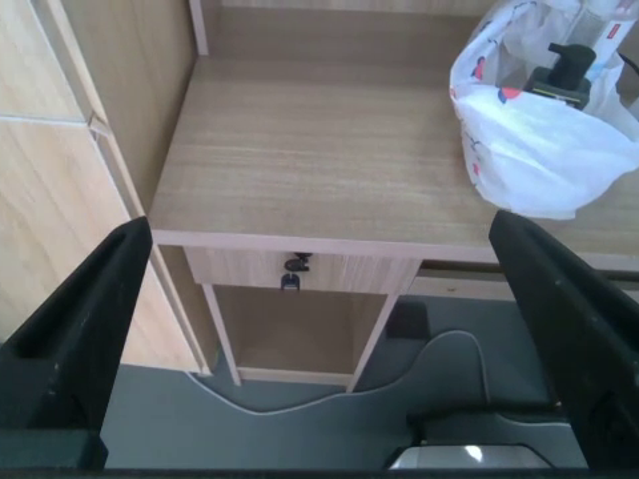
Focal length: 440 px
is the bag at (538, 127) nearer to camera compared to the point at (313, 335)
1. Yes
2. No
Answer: 1.
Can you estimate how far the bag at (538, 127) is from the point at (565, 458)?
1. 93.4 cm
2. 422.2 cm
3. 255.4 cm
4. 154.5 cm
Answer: 1.
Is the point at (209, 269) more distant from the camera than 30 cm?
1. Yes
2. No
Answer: 1.
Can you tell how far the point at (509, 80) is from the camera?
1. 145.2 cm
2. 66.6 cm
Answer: 2.
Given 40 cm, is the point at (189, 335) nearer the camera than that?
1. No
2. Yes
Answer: 1.
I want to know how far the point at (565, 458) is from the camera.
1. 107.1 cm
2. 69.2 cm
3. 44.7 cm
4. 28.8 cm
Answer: 1.
